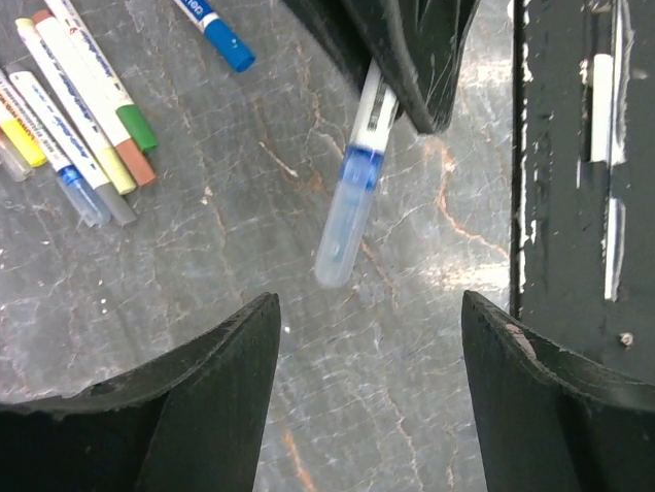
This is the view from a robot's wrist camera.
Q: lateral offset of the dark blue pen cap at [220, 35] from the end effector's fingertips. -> Left by 93 mm.
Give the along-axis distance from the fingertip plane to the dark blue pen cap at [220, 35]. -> 199 mm.
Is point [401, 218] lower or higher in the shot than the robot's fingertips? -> Higher.
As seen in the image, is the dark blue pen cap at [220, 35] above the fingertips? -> Yes.
